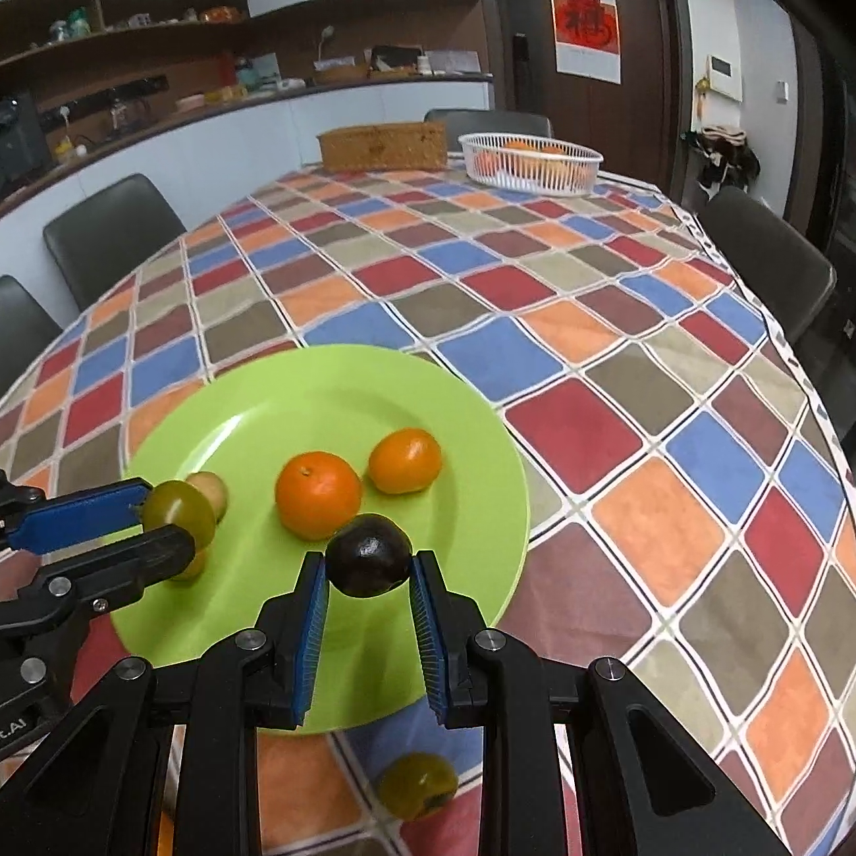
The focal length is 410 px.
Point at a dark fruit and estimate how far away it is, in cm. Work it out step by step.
Position in the image: (368, 554)
Endpoints: (333, 585), (403, 532)
Size in pixels = sqrt((403 - 333)^2 + (585 - 532)^2) = 88 px
Physical size ≈ 2.6 cm
Depth = focal length * physical size / size in pixels = 410 * 2.6 / 88 = 12.1 cm
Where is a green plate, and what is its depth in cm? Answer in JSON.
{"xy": [335, 400], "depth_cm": 23.9}
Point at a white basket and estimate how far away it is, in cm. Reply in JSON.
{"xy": [565, 170], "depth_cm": 48.2}
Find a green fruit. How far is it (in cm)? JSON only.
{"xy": [178, 504], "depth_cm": 12.8}
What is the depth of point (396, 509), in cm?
19.2
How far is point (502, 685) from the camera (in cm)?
6.4
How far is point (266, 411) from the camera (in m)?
0.241
